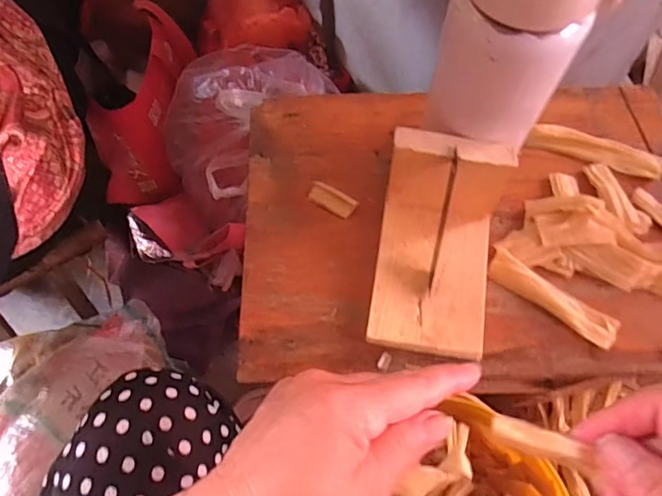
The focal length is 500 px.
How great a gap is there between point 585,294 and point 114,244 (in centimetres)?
73.6

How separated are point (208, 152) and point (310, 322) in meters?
0.340

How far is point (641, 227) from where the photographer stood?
1.211ft

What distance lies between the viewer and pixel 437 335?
0.330 metres

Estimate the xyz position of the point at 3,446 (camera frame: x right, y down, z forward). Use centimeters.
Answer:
(-31.4, 19.1, 48.1)

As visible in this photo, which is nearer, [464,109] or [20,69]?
[464,109]

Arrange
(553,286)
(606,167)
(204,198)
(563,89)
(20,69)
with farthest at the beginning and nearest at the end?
(204,198) > (20,69) > (563,89) > (606,167) > (553,286)

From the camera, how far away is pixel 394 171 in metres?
0.337

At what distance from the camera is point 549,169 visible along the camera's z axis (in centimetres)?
39.5

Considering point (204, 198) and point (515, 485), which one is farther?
point (204, 198)

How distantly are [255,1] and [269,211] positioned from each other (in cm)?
42.9

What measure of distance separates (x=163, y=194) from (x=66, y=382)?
1.003ft

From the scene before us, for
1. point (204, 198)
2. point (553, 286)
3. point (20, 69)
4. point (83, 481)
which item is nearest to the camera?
point (83, 481)

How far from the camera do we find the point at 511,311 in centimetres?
35.0

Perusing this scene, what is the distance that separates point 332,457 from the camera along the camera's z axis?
20.5 centimetres

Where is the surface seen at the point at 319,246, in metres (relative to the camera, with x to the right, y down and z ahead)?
(-0.009, -0.001, 0.370)

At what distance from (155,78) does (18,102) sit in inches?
7.69

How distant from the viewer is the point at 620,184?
380 mm

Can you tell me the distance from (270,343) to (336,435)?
0.142 meters

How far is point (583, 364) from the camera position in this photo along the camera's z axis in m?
0.334

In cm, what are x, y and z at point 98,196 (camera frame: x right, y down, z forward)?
(-38.2, -8.5, 82.5)

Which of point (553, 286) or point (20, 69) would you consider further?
point (20, 69)

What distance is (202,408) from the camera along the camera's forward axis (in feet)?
1.077
